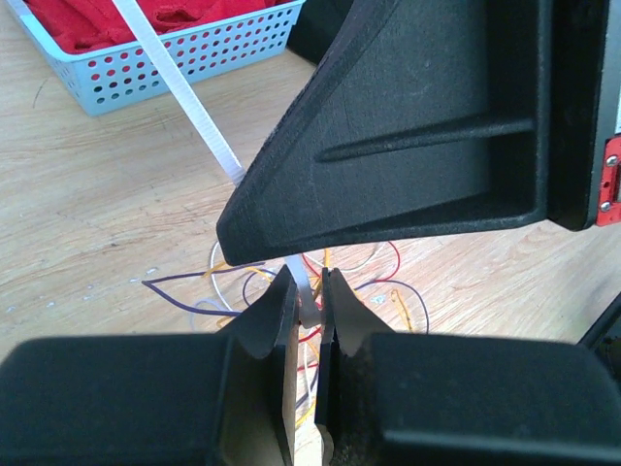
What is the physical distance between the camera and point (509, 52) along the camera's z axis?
3.26 inches

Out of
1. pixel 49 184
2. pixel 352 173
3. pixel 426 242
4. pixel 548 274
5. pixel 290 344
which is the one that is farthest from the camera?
pixel 548 274

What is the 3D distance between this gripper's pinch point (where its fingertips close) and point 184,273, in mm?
226

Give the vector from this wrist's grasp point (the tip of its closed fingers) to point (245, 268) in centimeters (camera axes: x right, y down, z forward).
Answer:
(-5.7, 1.5, 21.6)

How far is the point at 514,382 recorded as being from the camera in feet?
0.104

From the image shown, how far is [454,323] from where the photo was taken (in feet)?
1.318

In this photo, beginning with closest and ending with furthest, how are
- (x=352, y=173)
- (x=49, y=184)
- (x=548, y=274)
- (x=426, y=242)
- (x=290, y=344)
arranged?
(x=290, y=344), (x=352, y=173), (x=49, y=184), (x=426, y=242), (x=548, y=274)

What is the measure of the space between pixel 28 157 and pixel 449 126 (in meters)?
0.402

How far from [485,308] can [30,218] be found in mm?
461

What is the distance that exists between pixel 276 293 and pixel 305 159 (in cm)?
3.9

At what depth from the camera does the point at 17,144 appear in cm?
35.8

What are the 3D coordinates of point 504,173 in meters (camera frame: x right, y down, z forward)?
(0.050, -0.016, 0.097)

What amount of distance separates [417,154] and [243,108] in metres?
0.399

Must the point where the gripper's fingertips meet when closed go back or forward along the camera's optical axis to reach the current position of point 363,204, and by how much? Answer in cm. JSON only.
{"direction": "back", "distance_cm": 4.8}

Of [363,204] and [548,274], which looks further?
[548,274]

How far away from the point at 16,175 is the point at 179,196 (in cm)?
14.3

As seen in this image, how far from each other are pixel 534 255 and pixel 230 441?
0.534 m

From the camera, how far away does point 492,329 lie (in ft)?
1.351

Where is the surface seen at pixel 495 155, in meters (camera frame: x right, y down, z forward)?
(0.048, -0.020, 0.098)

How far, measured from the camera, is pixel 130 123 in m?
0.403

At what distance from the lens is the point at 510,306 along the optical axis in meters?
0.434

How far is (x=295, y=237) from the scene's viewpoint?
103 millimetres

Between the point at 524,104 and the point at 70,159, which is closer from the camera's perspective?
the point at 524,104

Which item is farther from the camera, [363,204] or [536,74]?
[363,204]

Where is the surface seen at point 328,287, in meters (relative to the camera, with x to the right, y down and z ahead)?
(0.005, 0.016, 0.116)

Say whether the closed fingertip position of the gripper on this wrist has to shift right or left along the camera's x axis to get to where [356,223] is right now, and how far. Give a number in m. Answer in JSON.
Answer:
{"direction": "right", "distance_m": 0.019}

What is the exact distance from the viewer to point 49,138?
14.57 inches
